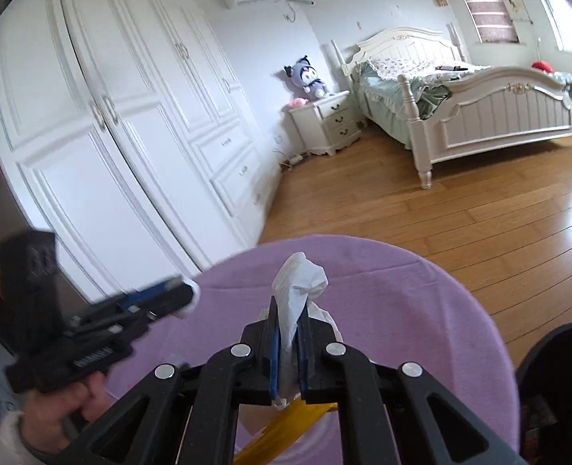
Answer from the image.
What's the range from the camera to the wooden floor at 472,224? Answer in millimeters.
~927 mm
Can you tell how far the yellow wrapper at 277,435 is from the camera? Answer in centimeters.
~8.1 cm
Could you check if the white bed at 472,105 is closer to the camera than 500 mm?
no
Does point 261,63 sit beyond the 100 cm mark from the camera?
yes
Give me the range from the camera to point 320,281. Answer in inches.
~4.2 in
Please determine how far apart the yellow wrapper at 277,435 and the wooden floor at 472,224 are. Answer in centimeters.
~124.5 cm
